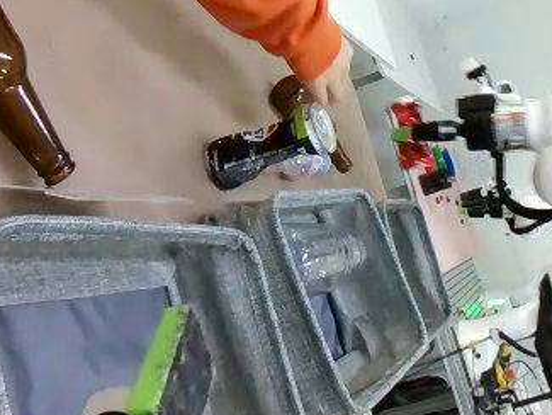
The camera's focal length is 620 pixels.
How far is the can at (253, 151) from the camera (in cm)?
63.9
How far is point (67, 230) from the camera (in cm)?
32.0
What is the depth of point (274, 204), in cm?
54.5
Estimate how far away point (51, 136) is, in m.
0.382
